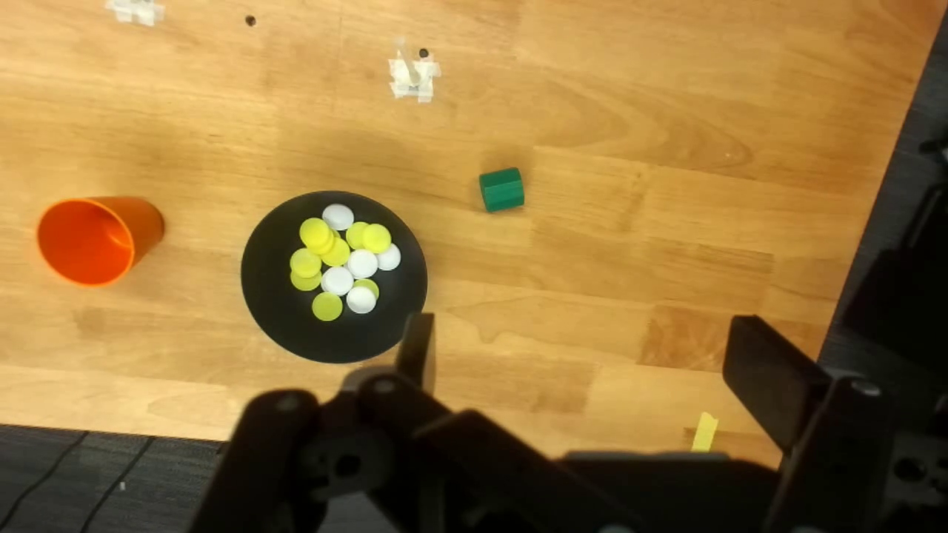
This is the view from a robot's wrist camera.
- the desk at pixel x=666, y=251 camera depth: 59.8 cm
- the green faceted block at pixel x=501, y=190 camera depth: 52.3 cm
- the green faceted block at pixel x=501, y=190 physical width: 4.1 cm
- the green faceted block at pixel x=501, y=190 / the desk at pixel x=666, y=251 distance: 20.7 cm
